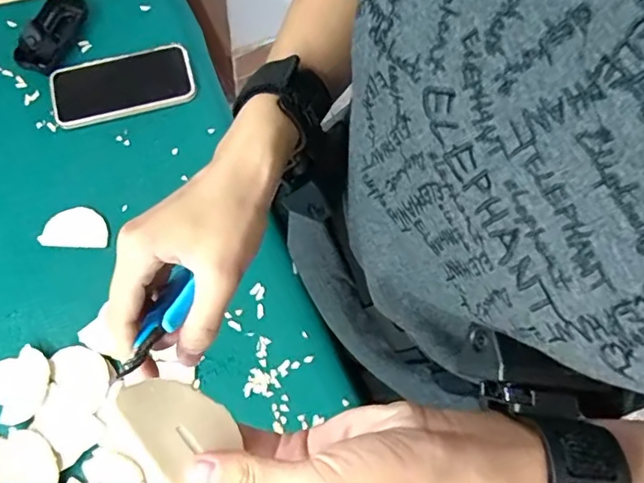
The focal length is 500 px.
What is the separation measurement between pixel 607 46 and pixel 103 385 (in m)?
0.454

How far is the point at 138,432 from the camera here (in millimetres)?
211

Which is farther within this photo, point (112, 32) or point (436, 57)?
point (112, 32)

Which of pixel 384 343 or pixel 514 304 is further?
pixel 384 343

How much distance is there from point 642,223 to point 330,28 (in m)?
0.208

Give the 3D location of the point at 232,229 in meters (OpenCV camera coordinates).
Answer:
(-0.045, -0.006, 0.250)

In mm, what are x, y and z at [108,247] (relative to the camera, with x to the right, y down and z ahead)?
(-227, 6, 509)

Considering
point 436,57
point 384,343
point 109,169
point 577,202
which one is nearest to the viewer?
point 577,202

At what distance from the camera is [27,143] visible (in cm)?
53.7

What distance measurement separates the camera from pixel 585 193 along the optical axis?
178 millimetres

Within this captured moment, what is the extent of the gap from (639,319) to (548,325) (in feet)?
0.098

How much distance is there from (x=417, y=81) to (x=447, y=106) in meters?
0.017

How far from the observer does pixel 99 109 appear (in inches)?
21.34

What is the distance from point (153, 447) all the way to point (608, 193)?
195 mm

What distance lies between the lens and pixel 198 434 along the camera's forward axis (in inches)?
8.75

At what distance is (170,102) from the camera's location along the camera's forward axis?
0.563 meters

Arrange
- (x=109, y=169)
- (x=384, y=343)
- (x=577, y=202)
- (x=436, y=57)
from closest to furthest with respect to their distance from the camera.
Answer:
(x=577, y=202) → (x=436, y=57) → (x=384, y=343) → (x=109, y=169)

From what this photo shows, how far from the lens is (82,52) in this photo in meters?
0.577

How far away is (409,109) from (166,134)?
407mm

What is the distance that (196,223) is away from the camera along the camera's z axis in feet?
0.810

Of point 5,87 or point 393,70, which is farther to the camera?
point 5,87

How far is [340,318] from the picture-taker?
1.300ft

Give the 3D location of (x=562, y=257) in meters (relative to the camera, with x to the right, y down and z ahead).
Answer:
(0.081, 0.005, 0.187)
